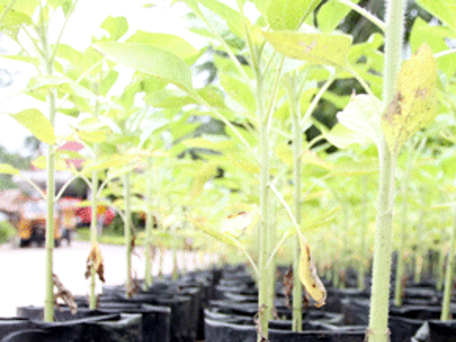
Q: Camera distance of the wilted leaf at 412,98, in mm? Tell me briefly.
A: The z-distance from the camera to the wilted leaf at 412,98 is 379 mm.
